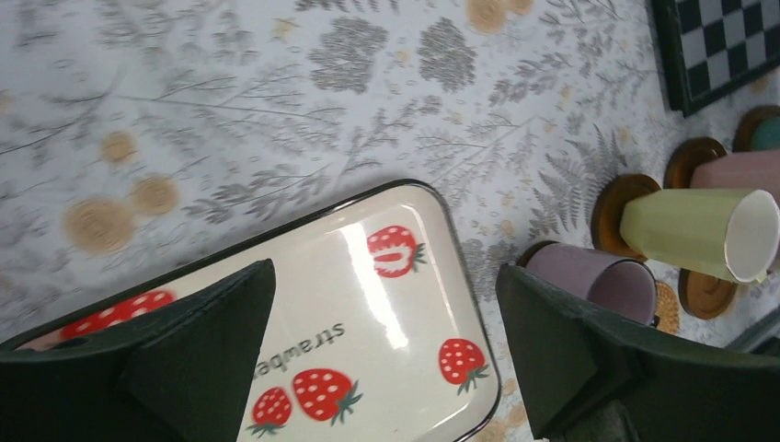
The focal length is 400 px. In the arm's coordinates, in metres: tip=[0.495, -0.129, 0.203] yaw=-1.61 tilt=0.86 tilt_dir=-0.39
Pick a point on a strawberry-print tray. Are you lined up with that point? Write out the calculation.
Strawberry-print tray: at (374, 370)
Spot straight below the gripper: (304, 232)
Error right in the image ≈ 0.063 m
Error up in the image ≈ -0.129 m
Image right, in the arm's axes = (cos(yaw), sin(yaw)) = (cos(-1.61), sin(-1.61)) = (-0.039, -0.999)
Image up, in the arm's axes = (-sin(yaw), cos(yaw)) = (0.999, -0.039)
Move = error right × image right + error up × image up = 0.063 × (-0.039, -0.999) + (-0.129) × (0.999, -0.039) = (-0.131, -0.058) m
New position = tip + move = (0.495, -0.129) + (-0.131, -0.058) = (0.364, -0.187) m
Length of the move = √((-0.131)² + (-0.058)²) = 0.143 m
Lined up (within 0.02 m)? 0.143 ≥ 0.02, so no
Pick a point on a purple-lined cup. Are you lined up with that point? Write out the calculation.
Purple-lined cup: at (597, 273)
Spot straight below the gripper: (304, 232)
Error right in the image ≈ 0.224 m
Error up in the image ≈ -0.033 m
Image right, in the arm's axes = (cos(yaw), sin(yaw)) = (cos(-1.61), sin(-1.61)) = (-0.039, -0.999)
Image up, in the arm's axes = (-sin(yaw), cos(yaw)) = (0.999, -0.039)
Move = error right × image right + error up × image up = 0.224 × (-0.039, -0.999) + (-0.033) × (0.999, -0.039) = (-0.042, -0.222) m
New position = tip + move = (0.495, -0.129) + (-0.042, -0.222) = (0.453, -0.351) m
Length of the move = √((-0.042)² + (-0.222)²) = 0.226 m
Lined up (within 0.02 m)? 0.226 ≥ 0.02, so no
